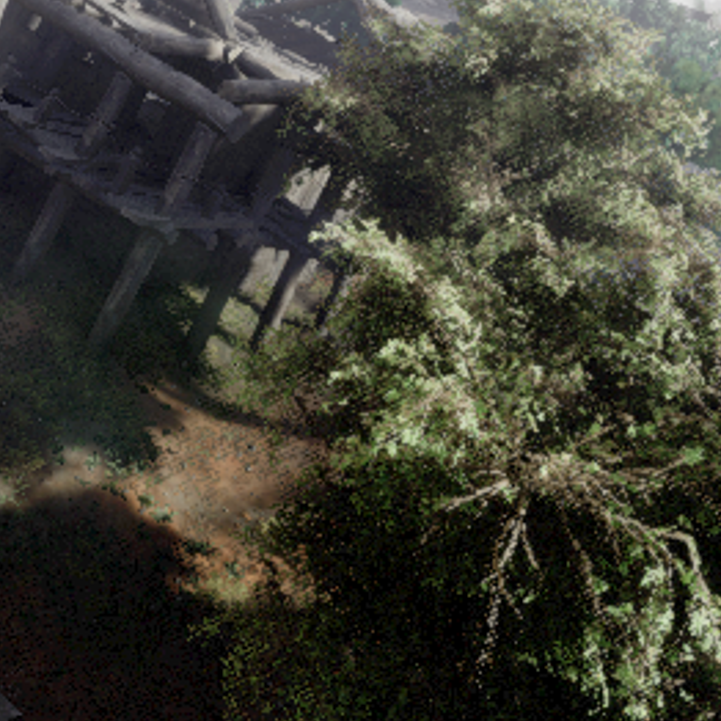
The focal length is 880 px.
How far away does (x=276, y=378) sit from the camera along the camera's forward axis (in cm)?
715

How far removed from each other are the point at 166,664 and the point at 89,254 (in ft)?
32.5

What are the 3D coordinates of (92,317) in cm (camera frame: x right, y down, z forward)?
(-513, -101, 1736)

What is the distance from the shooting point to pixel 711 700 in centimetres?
606

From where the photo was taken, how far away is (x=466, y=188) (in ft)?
42.1

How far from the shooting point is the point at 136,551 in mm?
13812

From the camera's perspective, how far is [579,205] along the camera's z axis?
14.3m

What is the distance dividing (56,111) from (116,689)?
12367 millimetres

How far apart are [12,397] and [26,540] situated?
2.58 meters

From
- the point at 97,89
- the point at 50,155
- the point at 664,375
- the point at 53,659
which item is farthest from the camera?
the point at 97,89

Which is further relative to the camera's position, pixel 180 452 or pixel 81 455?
pixel 180 452

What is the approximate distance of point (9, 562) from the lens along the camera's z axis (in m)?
12.6

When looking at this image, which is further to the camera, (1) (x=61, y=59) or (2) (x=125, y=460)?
(1) (x=61, y=59)

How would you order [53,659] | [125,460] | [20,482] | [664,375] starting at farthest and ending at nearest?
[125,460] > [20,482] > [53,659] > [664,375]

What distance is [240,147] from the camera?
19467 mm

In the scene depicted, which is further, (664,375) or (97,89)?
(97,89)

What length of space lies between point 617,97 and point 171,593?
9885 mm

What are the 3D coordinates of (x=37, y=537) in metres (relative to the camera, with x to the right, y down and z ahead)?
(-4.42, 2.24, 13.12)

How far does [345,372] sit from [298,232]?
11840mm

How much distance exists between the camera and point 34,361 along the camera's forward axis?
603 inches

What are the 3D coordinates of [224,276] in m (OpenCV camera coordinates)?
(-2.69, -1.84, 17.76)

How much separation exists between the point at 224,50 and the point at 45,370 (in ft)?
24.4

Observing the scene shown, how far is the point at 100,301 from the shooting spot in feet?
59.4
